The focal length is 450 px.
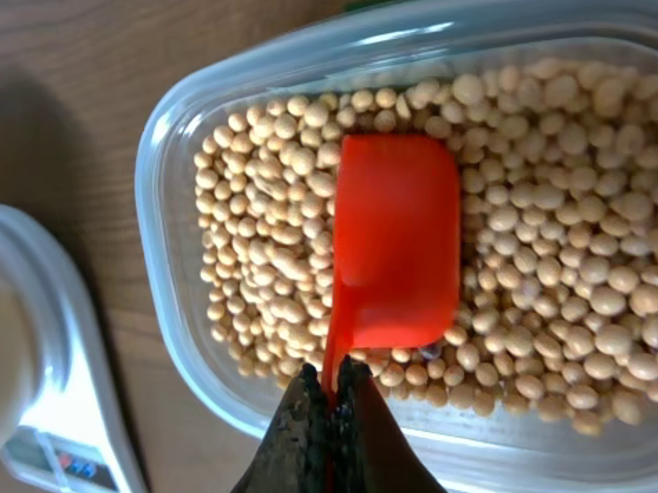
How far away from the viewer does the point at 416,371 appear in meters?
0.14

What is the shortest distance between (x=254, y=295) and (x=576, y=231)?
0.314ft

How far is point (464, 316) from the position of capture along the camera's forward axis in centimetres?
12.7

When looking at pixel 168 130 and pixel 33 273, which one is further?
pixel 33 273

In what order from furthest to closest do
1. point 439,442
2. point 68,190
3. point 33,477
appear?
point 33,477, point 68,190, point 439,442

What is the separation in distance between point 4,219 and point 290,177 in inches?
8.99

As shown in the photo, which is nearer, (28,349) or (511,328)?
(511,328)

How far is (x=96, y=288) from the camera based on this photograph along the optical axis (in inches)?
10.94

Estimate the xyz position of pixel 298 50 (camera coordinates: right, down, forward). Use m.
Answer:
(-0.007, -0.048, 0.110)

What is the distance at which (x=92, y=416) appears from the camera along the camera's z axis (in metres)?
0.28

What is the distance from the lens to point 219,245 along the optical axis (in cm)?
15.0

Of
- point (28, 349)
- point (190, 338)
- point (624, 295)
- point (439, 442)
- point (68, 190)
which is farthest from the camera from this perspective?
point (68, 190)

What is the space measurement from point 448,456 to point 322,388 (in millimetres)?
60

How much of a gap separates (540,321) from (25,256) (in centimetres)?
27.1

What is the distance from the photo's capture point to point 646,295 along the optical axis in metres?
0.10

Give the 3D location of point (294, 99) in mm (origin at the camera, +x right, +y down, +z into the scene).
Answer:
(-10, -42, 126)

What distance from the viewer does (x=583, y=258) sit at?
108 mm

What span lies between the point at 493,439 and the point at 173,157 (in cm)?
12.4

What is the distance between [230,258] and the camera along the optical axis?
15.0cm

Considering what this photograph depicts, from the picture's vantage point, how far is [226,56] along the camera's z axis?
0.20 meters

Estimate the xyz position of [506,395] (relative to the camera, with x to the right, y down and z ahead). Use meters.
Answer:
(0.049, 0.041, 0.124)

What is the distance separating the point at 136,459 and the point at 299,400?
0.901 feet

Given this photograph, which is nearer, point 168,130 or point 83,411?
point 168,130
